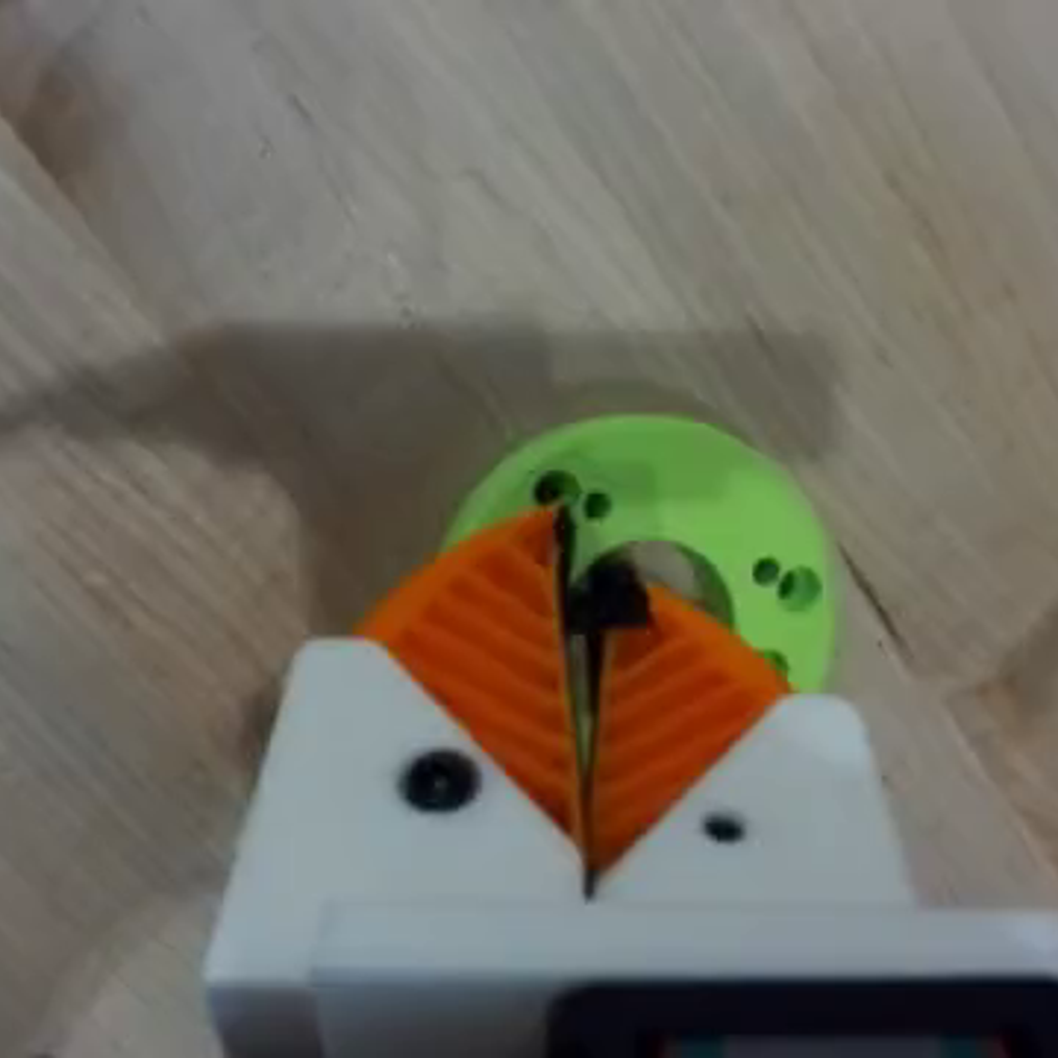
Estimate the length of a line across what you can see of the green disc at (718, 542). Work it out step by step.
Real size ≈ 7.5 cm
Opposite edges: (508, 458), (835, 589)
Size in the image = sqrt((835 - 508)^2 + (589 - 458)^2) = 352 px
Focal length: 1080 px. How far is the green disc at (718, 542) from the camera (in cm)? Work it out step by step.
Distance = focal length * real size / size in the image = 1080 * 7.5 / 352 = 23.0 cm
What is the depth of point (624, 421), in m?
0.222
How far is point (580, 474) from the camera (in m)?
0.222
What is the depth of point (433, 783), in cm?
14.3
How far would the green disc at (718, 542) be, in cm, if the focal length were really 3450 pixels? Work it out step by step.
Distance = focal length * real size / size in the image = 3450 * 7.5 / 352 = 73.5 cm
